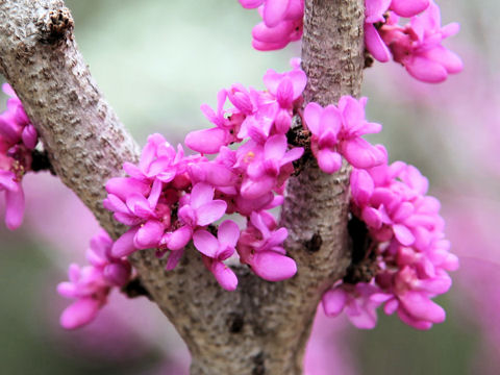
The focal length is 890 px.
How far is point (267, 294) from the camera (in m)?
0.175
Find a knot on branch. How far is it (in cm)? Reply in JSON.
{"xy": [55, 25], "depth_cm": 14.8}
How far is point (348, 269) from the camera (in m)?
0.171
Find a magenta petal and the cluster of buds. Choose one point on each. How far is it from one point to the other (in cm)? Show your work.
Magenta petal: at (422, 307), depth ~ 16.8 cm
Cluster of buds: at (217, 184), depth ~ 14.6 cm
Offset across the image ~ 4.4 cm
Depth offset = 16.8 - 14.6 = 2.2 cm
Distance = sqrt(offset across the image**2 + depth offset**2) = sqrt(4.4**2 + 2.2**2) = 4.9 cm
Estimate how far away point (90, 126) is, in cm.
15.6
